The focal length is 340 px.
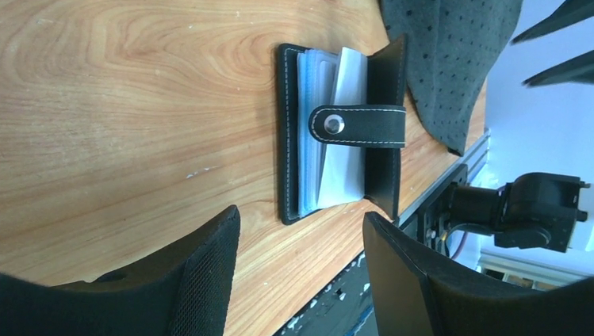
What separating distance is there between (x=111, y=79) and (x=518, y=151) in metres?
0.758

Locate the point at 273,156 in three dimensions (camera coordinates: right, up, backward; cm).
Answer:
(-1.3, 0.6, -19.7)

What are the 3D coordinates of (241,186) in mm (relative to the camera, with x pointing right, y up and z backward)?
(-29, -10, -181)

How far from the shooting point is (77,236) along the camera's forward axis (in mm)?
122

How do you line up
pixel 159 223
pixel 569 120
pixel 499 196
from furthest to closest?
1. pixel 569 120
2. pixel 499 196
3. pixel 159 223

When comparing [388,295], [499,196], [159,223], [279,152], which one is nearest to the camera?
[388,295]

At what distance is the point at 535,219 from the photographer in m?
0.375

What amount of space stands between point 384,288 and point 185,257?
0.063 m

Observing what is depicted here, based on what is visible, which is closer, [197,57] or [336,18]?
[197,57]

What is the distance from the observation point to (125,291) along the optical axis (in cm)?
6.1

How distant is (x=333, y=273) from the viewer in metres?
0.265

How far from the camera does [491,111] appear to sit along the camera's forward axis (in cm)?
68.7

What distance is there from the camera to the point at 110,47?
0.124m

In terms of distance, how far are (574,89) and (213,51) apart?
694 mm

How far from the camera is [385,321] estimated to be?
0.354 ft

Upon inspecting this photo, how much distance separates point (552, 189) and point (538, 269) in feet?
1.384

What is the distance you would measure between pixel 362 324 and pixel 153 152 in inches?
9.88

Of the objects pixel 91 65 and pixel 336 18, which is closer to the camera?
pixel 91 65

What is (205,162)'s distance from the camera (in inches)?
6.36

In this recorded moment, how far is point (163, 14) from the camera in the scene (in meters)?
0.138

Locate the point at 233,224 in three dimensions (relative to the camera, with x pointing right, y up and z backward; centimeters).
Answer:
(-2.5, -2.2, -13.5)

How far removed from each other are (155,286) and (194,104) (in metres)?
0.101

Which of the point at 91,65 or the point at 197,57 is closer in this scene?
the point at 91,65
